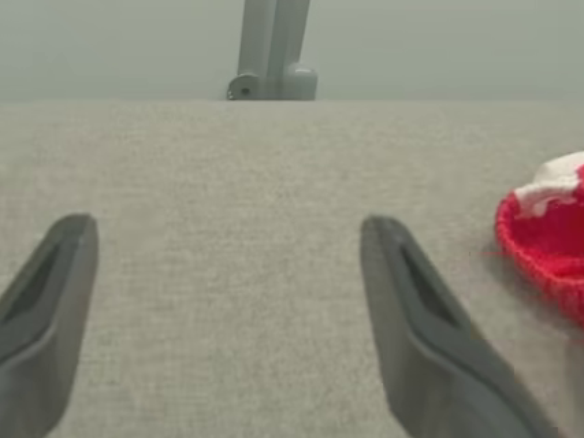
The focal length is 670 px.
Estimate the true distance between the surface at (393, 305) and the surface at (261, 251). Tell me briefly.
It comes to 16.5 centimetres.
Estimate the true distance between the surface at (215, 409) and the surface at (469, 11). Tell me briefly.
It comes to 61.3 centimetres.
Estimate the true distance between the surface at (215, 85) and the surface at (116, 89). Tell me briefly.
It comes to 10.1 centimetres.
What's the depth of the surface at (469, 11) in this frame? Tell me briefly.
70.8 centimetres.
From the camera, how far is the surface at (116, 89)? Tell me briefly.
65.0 centimetres, roughly.
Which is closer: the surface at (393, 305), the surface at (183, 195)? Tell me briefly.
Should be the surface at (393, 305).
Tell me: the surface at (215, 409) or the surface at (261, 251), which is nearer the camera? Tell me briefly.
the surface at (215, 409)
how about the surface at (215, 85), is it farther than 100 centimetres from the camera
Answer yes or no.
no
